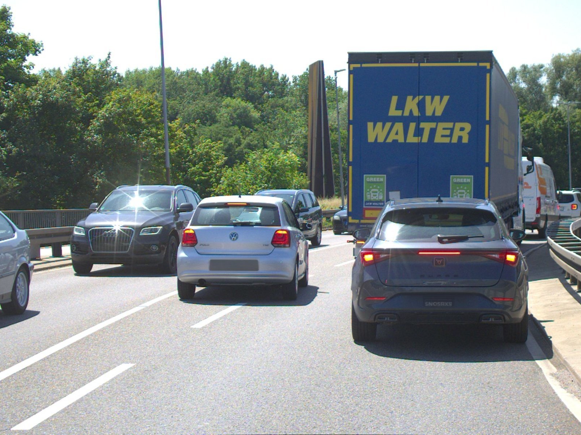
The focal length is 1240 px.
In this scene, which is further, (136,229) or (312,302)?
(136,229)

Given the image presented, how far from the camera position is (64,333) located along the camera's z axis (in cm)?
1298

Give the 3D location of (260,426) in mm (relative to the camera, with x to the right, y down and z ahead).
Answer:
(-192, 1339, 8010)

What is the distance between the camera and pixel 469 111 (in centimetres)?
2184

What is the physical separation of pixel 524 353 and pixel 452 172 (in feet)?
34.8

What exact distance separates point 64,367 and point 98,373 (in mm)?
456

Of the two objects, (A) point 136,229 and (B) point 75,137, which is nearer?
(A) point 136,229

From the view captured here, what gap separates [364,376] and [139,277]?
11399 mm

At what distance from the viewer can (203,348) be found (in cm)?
1178

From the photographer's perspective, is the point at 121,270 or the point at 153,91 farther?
the point at 153,91

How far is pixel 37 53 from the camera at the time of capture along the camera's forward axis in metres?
48.7

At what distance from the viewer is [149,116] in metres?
46.3

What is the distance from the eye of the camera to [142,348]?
11775 millimetres

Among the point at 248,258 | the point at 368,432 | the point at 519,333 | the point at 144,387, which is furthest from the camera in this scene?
the point at 248,258

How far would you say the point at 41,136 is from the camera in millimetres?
42290

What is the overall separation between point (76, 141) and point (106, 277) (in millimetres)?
23668

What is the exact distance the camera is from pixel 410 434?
7857 millimetres

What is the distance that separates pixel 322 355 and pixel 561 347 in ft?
7.69

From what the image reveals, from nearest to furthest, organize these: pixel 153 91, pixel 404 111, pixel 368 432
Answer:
pixel 368 432
pixel 404 111
pixel 153 91

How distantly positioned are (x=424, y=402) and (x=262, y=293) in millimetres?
8071

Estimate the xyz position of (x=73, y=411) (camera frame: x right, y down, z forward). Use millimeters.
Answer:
(-1484, 1318, 8537)

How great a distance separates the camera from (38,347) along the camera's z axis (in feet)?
39.1

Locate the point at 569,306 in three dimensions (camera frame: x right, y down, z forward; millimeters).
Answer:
(3453, 1095, 15327)
